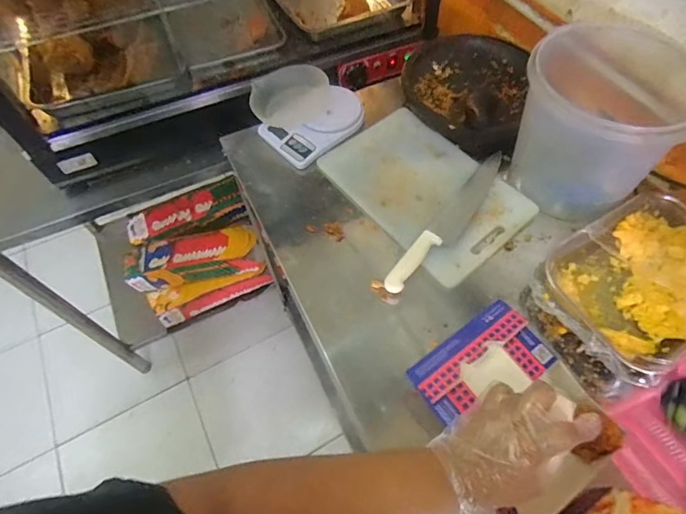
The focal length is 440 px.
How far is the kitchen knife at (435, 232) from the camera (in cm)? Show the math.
Edge pixels: (502, 155), (387, 292)
Physical size parallel to the image plane ≈ 30.7 cm
Size in the image = √((502 − 387)² + (292 − 155)²) = 179 px
Depth = focal length × physical size / size in the image = 440 × 30.7 / 179 = 75.5 cm
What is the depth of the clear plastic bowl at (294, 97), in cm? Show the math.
Edge pixels: (249, 97), (328, 97)
Physical size parallel to the image plane ≈ 15.8 cm
Size in the image = 328 − 249 = 79 px
Depth = focal length × physical size / size in the image = 440 × 15.8 / 79 = 88.0 cm
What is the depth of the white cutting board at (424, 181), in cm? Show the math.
Edge pixels: (364, 130), (495, 253)
Physical size parallel to the image plane ≈ 32.8 cm
Size in the image = √((495 − 364)² + (253 − 130)²) = 180 px
Depth = focal length × physical size / size in the image = 440 × 32.8 / 180 = 80.2 cm
